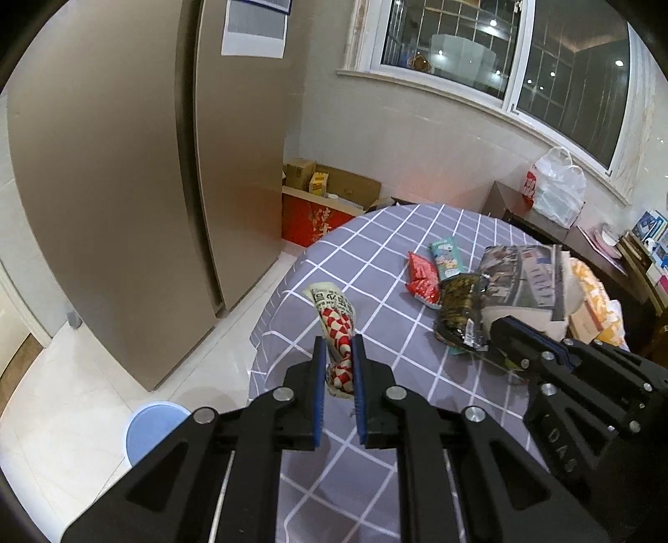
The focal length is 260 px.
ok so pixel [277, 76] and pixel [364, 86], which one is further away from the camera in this shot
Tell me briefly.
=> Pixel [364, 86] is more distant.
quick q: pixel [318, 155] farther from cam than pixel [386, 242]? Reply YES or NO.
=> YES
Is pixel [444, 252] in excess of 20 in from the lens? Reply YES or NO.
=> NO
Is pixel [320, 219] more than 30 in from where the picture was taken? Reply YES or NO.
=> YES
